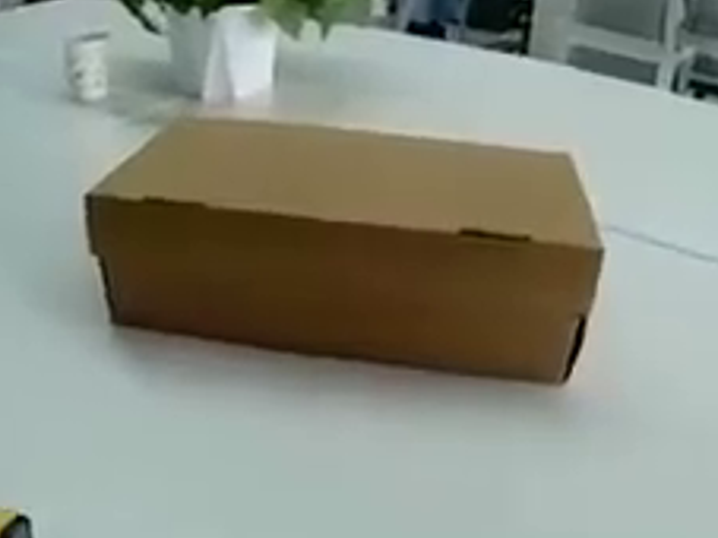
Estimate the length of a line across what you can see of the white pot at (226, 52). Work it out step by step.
Physical size ≈ 13.4 cm
Edge pixels: (174, 61), (275, 50)
Size in pixels = sqrt((275 - 174)^2 + (61 - 50)^2) = 102 px
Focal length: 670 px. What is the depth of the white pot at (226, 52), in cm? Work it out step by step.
Distance = focal length * physical size / size in pixels = 670 * 13.4 / 102 = 88.0 cm
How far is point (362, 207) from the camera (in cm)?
36.6
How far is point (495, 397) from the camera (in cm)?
37.1
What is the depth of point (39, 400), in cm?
33.1
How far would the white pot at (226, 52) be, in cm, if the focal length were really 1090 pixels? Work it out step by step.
Distance = focal length * physical size / size in pixels = 1090 * 13.4 / 102 = 143.2 cm
